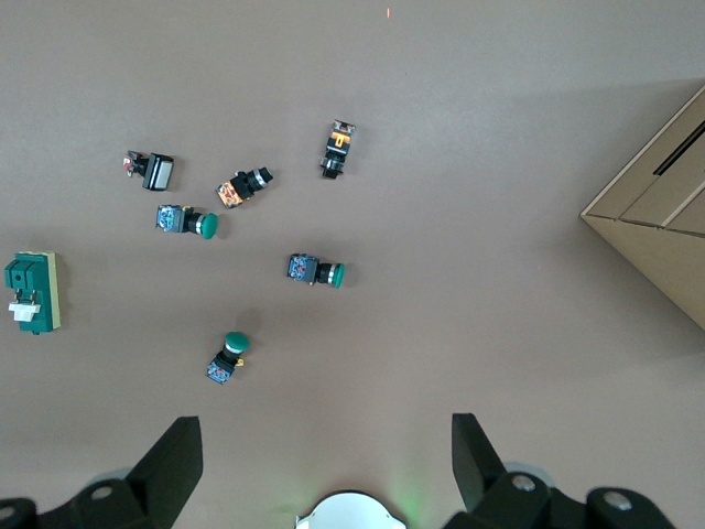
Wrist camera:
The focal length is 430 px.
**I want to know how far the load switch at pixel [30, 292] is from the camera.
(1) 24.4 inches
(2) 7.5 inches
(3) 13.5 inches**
1

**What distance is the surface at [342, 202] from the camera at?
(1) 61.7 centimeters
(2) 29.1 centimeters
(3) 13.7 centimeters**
1

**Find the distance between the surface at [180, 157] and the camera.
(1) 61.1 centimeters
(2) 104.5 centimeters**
1

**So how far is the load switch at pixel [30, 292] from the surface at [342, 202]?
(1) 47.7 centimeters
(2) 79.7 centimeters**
1

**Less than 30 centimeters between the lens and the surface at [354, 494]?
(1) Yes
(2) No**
2

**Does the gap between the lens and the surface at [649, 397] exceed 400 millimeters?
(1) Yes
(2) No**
1

